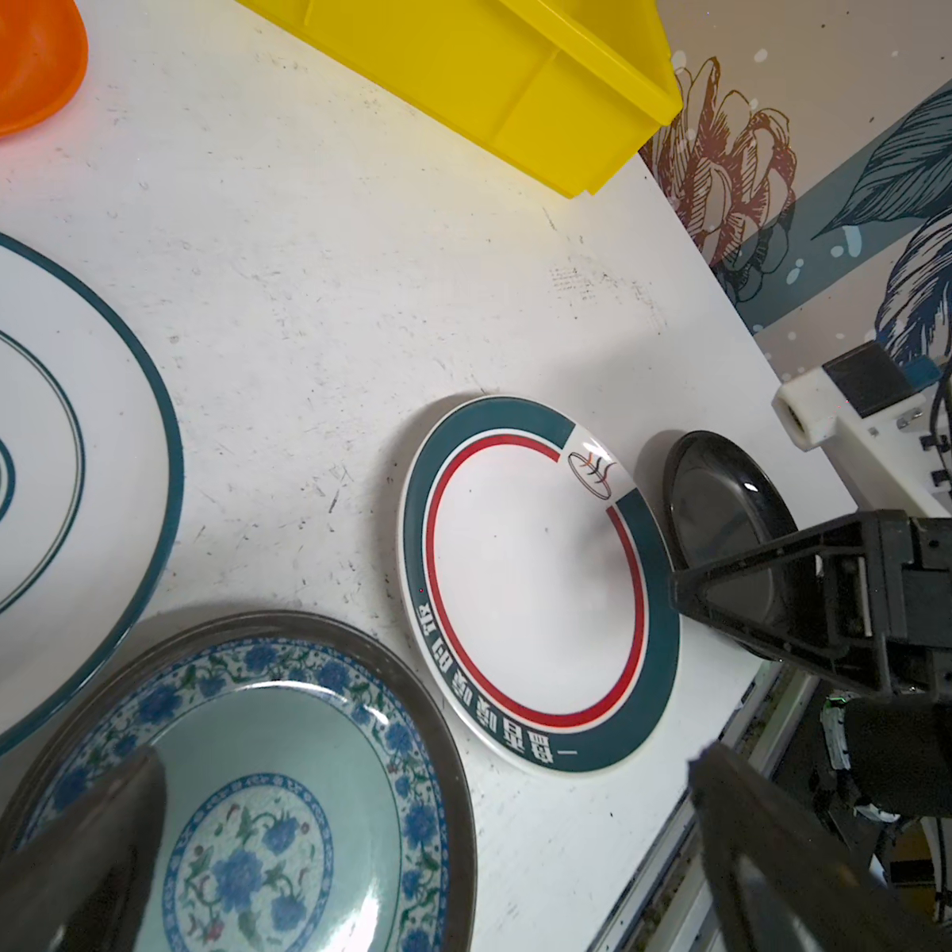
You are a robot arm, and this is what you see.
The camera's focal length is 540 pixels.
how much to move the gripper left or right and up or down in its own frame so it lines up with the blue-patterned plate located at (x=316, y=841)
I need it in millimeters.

38 mm left and 106 mm down

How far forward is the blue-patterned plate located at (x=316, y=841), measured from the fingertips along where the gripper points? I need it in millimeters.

About 49 mm

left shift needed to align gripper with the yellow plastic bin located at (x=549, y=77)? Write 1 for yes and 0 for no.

0

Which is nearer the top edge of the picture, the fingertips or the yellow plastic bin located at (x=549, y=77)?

The yellow plastic bin located at (x=549, y=77)

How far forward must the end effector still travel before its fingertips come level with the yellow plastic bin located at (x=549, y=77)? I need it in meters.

About 0.37 m

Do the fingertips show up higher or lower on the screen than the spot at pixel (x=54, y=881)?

Higher

